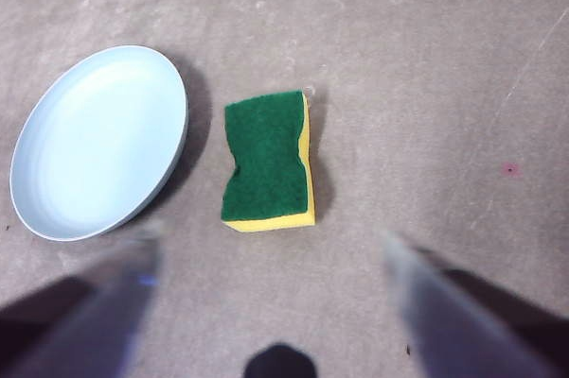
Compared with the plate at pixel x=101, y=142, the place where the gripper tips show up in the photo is lower.
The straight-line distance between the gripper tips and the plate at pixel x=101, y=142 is 335 millimetres.
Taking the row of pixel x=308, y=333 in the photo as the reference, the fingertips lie above it.
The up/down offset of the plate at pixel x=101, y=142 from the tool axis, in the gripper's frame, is 69 millimetres down.
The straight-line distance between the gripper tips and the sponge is 179 millimetres.
